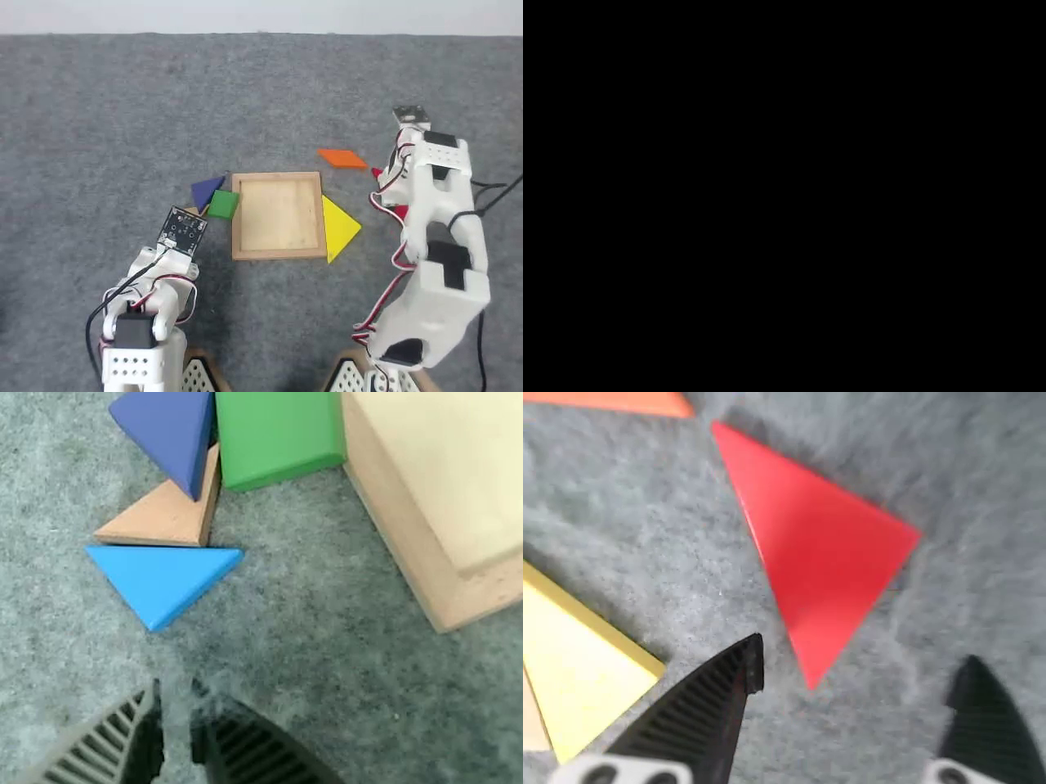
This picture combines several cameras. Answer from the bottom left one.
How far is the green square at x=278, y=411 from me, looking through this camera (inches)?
6.1 inches
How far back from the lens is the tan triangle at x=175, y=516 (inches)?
6.3 inches
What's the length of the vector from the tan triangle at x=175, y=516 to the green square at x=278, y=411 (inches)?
1.6 inches
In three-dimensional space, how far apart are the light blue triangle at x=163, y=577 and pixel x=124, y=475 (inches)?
1.7 inches
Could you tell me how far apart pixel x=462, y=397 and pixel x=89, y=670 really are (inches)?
5.4 inches
